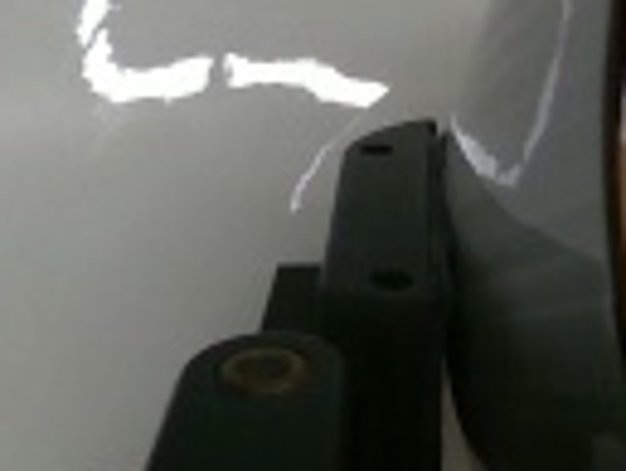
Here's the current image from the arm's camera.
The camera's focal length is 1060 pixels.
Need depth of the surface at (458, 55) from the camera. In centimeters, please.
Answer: about 13.0 centimeters
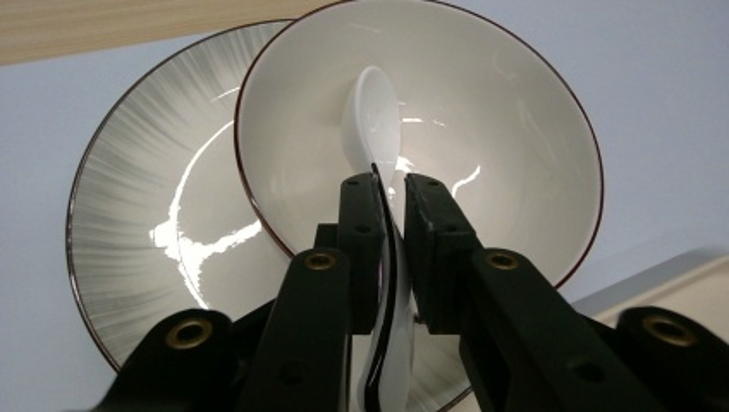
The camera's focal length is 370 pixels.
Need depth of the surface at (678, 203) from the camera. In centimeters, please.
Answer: about 20.4 centimeters
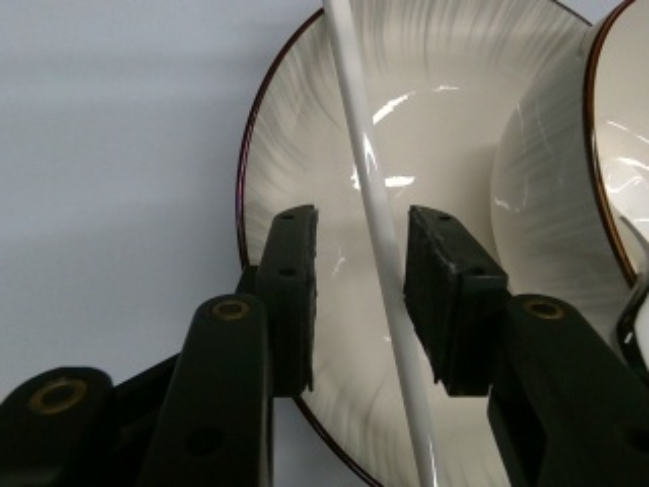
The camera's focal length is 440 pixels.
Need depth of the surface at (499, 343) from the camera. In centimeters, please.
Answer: about 7.4 centimeters
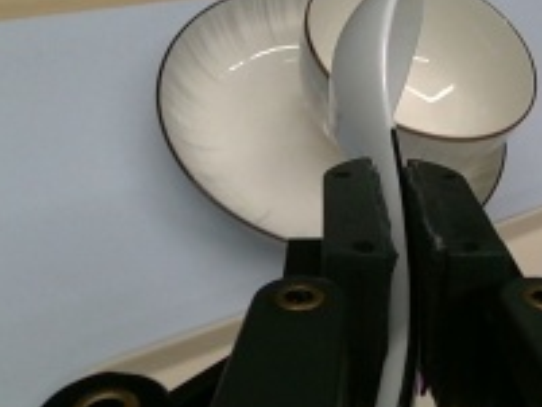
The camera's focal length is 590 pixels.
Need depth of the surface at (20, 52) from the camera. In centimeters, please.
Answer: about 33.8 centimeters
